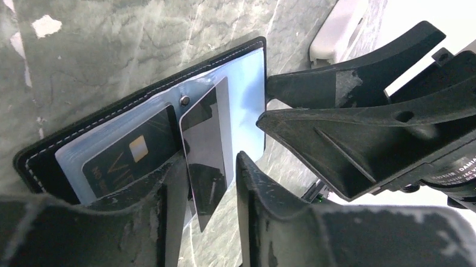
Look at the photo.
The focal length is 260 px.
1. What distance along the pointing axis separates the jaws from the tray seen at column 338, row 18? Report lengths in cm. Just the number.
17.7
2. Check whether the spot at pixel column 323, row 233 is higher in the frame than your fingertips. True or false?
false
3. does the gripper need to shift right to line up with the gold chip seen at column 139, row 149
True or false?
false
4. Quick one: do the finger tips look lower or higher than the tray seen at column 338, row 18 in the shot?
lower
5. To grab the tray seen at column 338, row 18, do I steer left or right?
right
